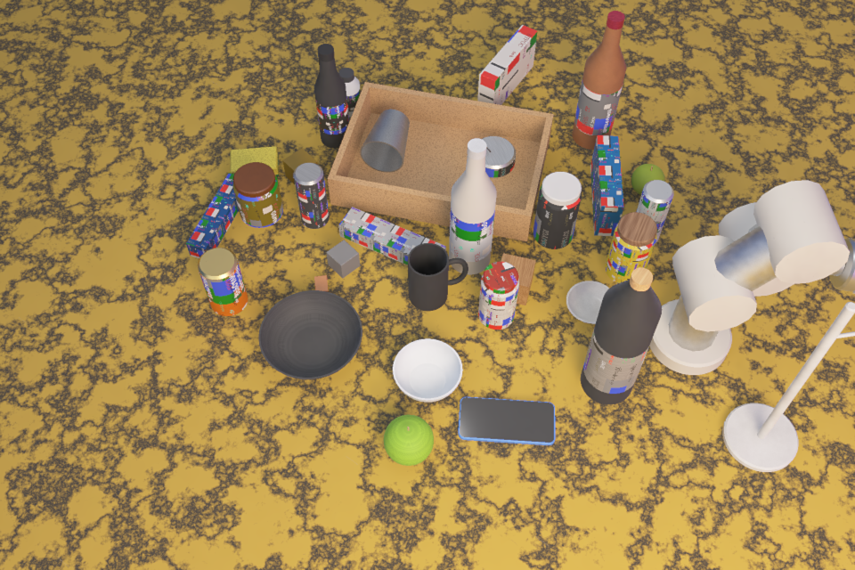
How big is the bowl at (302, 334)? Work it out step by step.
Actual span ≈ 17.4 cm
Edges: (259, 334), (362, 334)
Span in the image = 362 - 259 = 103 px
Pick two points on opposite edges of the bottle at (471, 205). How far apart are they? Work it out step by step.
Actual span ≈ 7.2 cm
Edges: (451, 204), (494, 208)
Span in the image = sqrt((494 - 451)^2 + (208 - 204)^2) = 43 px
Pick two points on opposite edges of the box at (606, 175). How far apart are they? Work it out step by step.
Actual span ≈ 19.3 cm
Edges: (604, 135), (609, 235)
Span in the image = sqrt((609 - 604)^2 + (235 - 135)^2) = 100 px
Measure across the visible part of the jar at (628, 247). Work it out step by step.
Actual span ≈ 6.7 cm
Edges: (612, 243), (650, 253)
Span in the image = sqrt((650 - 612)^2 + (253 - 243)^2) = 39 px
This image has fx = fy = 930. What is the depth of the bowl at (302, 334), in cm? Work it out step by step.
Depth = focal length * actual span / span in the image = 930 * 17.4 / 103 = 157.1 cm
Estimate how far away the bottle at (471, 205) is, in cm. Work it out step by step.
Depth = focal length * actual span / span in the image = 930 * 7.2 / 43 = 155.7 cm
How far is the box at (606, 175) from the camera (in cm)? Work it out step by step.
Depth = focal length * actual span / span in the image = 930 * 19.3 / 100 = 179.5 cm
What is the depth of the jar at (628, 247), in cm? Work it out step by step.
Depth = focal length * actual span / span in the image = 930 * 6.7 / 39 = 159.8 cm
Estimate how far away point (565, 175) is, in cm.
163.6
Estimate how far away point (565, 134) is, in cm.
188.5
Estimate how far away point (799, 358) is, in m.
1.59
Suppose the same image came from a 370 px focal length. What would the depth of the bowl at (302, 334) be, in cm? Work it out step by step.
Depth = focal length * actual span / span in the image = 370 * 17.4 / 103 = 62.5 cm
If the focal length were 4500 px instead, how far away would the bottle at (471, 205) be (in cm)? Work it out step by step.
Depth = focal length * actual span / span in the image = 4500 * 7.2 / 43 = 753.5 cm
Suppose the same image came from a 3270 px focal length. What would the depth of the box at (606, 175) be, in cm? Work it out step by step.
Depth = focal length * actual span / span in the image = 3270 * 19.3 / 100 = 631.1 cm
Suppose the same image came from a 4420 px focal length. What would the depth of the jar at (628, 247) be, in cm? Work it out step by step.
Depth = focal length * actual span / span in the image = 4420 * 6.7 / 39 = 759.3 cm
